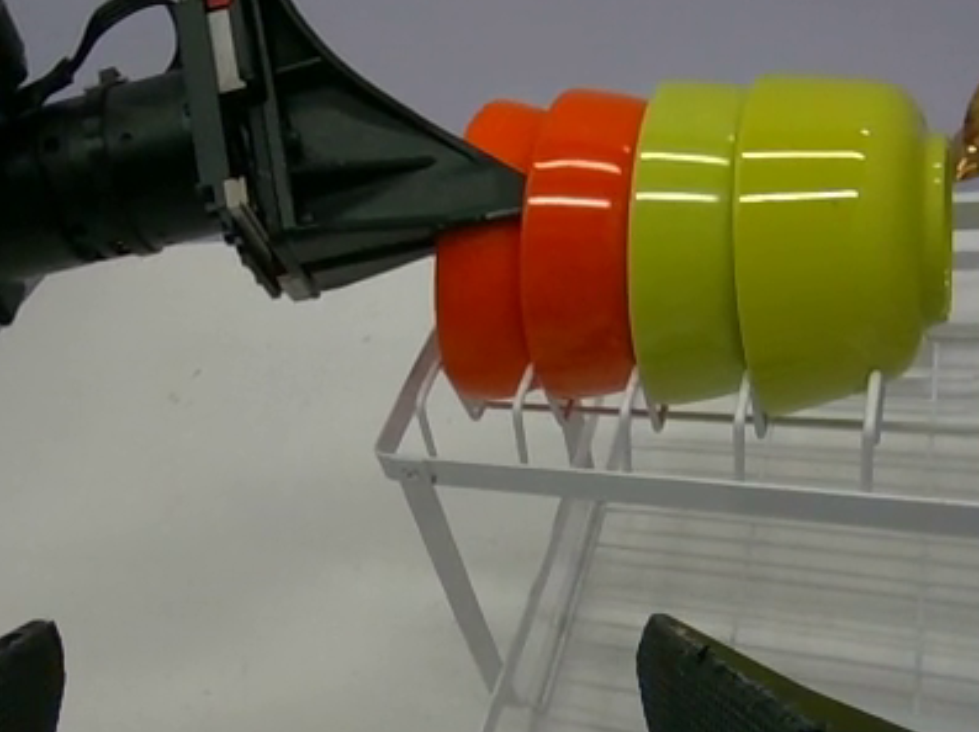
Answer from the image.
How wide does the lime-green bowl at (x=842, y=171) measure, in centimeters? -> 6.0 centimeters
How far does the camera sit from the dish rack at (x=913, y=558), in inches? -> 21.0 inches
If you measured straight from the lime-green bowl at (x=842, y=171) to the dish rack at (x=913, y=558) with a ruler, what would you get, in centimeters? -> 34.3 centimeters
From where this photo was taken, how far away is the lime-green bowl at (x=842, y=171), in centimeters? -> 26.6 centimeters
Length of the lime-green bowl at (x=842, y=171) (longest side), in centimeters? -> 9.2 centimeters
